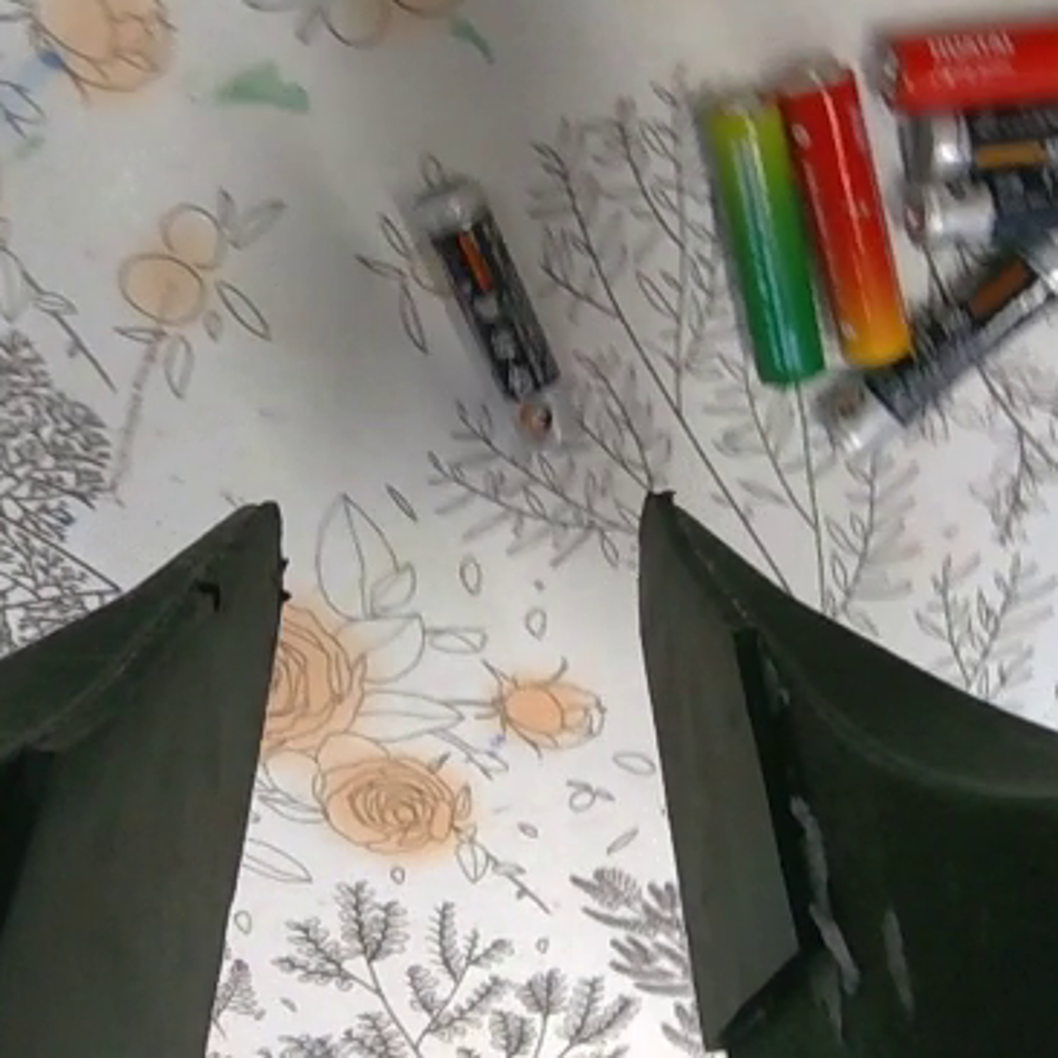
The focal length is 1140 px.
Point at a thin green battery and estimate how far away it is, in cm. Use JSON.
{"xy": [747, 145], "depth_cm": 15.2}
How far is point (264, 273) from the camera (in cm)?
17.1
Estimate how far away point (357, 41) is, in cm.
15.5
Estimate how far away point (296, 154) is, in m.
0.162
